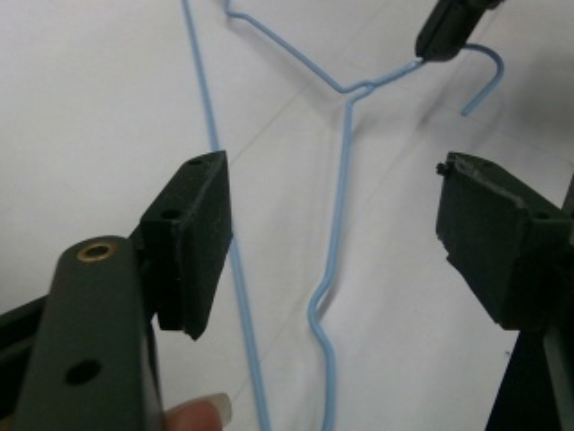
the point at (112, 42) or the point at (192, 385) farther away: The point at (112, 42)
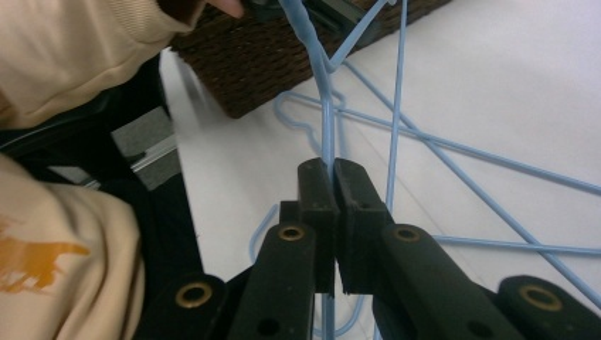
the point at (509, 237) or the point at (471, 172) farther away: The point at (471, 172)
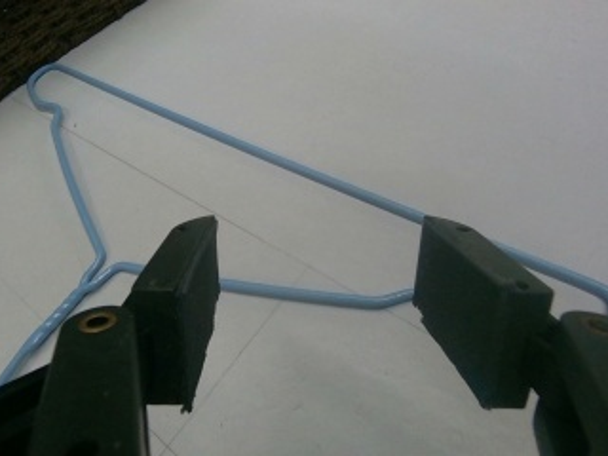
the point at (527, 151) or the point at (143, 322) farther away: The point at (527, 151)
